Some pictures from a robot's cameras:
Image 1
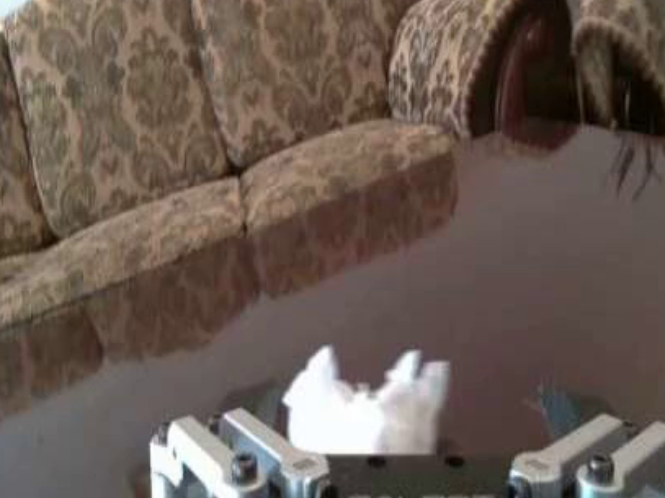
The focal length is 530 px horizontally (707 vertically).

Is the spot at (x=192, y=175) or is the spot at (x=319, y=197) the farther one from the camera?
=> spot at (x=192, y=175)
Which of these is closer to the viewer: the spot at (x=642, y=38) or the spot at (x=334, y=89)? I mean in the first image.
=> spot at (x=642, y=38)
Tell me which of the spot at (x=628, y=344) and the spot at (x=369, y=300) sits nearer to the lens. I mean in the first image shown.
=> spot at (x=628, y=344)
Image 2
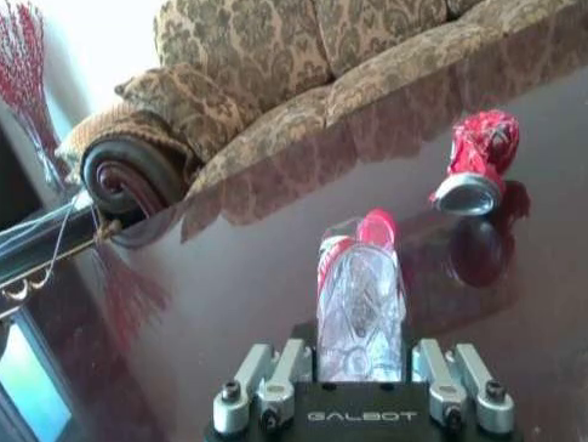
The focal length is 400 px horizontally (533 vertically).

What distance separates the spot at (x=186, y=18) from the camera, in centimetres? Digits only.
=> 179.2
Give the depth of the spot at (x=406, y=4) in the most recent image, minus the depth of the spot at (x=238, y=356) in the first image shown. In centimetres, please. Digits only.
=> 110.7
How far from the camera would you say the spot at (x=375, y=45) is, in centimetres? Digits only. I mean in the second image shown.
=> 163.1
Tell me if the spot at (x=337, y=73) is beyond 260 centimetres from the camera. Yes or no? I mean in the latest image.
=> no
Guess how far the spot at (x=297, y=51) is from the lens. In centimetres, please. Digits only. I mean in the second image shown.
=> 171.0
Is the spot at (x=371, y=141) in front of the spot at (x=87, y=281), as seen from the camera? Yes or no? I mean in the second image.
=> yes
